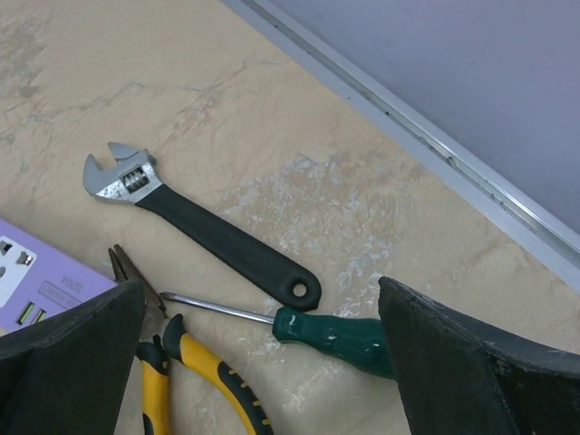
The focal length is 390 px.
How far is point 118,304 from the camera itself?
0.396 ft

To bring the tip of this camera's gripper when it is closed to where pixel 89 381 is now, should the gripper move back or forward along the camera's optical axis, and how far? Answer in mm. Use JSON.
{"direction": "back", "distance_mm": 48}

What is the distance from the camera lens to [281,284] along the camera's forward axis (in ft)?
0.74

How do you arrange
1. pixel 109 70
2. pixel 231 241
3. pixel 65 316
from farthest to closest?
pixel 109 70 → pixel 231 241 → pixel 65 316

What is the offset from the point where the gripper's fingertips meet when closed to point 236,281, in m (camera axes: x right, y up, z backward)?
(-0.021, -0.010, -0.088)

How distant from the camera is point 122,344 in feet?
0.41

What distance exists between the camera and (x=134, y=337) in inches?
5.36

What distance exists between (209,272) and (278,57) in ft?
0.59

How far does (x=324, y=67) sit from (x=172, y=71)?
0.410 feet

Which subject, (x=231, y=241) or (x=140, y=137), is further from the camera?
(x=140, y=137)

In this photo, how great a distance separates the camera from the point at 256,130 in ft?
0.93

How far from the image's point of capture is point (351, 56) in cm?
34.7

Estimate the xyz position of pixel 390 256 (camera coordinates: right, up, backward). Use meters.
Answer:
(0.058, -0.023, -0.234)

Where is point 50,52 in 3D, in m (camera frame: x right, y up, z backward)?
(-0.218, 0.150, -0.343)

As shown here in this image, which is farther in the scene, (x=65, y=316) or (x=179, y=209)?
(x=179, y=209)

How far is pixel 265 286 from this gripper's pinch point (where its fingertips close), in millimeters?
80

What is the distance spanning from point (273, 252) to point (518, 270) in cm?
13.7

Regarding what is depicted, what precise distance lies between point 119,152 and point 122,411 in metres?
0.17

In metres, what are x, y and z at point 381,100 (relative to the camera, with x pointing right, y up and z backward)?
(0.070, 0.091, -0.310)

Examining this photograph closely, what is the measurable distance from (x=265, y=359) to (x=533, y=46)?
22.3 centimetres

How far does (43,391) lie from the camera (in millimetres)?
79

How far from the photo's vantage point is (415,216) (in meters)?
0.24

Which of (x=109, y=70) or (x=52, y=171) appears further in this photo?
(x=109, y=70)

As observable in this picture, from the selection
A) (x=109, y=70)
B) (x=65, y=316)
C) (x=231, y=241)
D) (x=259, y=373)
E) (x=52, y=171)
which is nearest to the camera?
(x=65, y=316)

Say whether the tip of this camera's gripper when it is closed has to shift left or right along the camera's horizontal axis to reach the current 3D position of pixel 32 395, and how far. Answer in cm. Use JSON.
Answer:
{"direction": "left", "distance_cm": 4.0}

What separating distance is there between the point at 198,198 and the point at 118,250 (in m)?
0.06

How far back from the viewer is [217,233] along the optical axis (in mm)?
240
